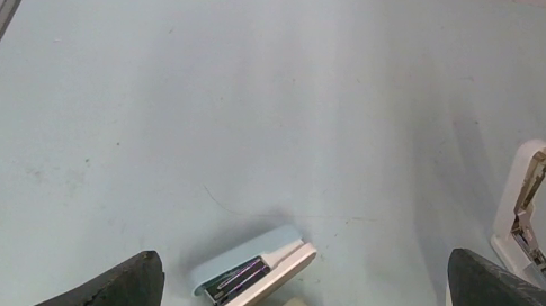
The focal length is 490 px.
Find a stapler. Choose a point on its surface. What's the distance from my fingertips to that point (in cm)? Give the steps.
Where the fingertips would meet: at (305, 259), depth ~ 14.9 cm
Stapler: at (238, 278), depth ~ 38.6 cm
Ahead = object depth - fingertip depth = 38.6 - 14.9 = 23.7 cm
Right of the fingertips ~ -5.7 cm
Down from the fingertips ~ 4.4 cm
Total distance = sqrt(ahead**2 + right**2 + down**2) = sqrt(23.7**2 + (-5.7)**2 + 4.4**2) = 24.8 cm
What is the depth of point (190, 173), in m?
0.457
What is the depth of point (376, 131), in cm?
52.4
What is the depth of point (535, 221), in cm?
50.0
